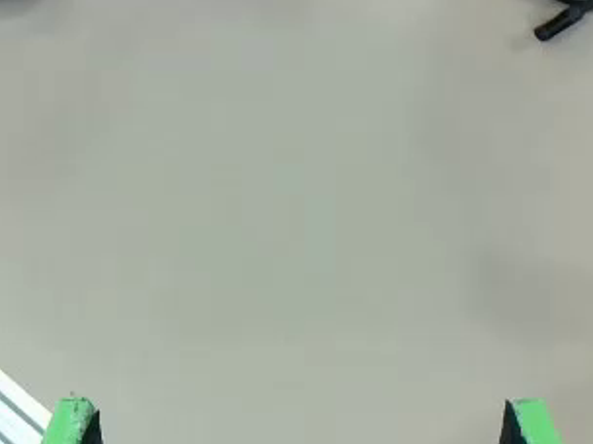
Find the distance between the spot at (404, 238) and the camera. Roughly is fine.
roughly 422 mm
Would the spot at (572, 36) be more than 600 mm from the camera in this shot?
no
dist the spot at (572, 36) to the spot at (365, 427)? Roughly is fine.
roughly 281 mm
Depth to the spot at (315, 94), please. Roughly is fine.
roughly 433 mm
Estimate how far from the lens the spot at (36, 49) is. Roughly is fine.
roughly 447 mm
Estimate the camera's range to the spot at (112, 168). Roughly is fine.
roughly 435 mm
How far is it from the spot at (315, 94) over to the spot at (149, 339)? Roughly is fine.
roughly 182 mm
